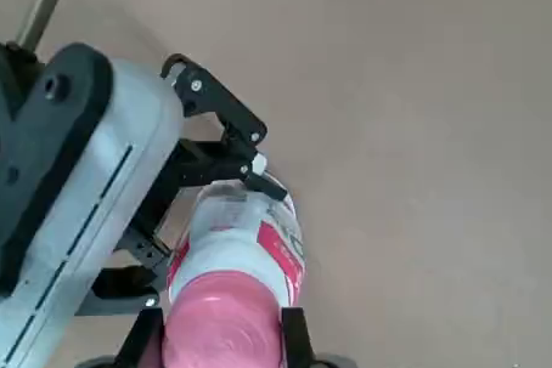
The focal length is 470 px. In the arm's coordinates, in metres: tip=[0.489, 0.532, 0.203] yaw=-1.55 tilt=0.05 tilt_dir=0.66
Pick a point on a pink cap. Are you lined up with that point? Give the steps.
Pink cap: pixel (220, 337)
Going straight down, the gripper lands at: (225, 327)
Gap right in the picture ≈ 0.000 m
Gap up in the picture ≈ 0.003 m
Picture right, in the arm's axes = (cos(yaw), sin(yaw)) = (cos(-1.55), sin(-1.55)) = (0.021, -1.000)
Picture up, in the arm's axes = (-sin(yaw), cos(yaw)) = (1.000, 0.021)
Move = gap right * picture right + gap up * picture up = 0.000 * (0.021, -1.000) + 0.003 * (1.000, 0.021) = (0.003, 0.000) m
New position = tip + move = (0.489, 0.532) + (0.003, 0.000) = (0.492, 0.532) m
Distance to move = sqrt(0.003^2 + 0.000^2) = 0.003 m
Lined up (within 0.02 m)? 0.003 < 0.02, so yes
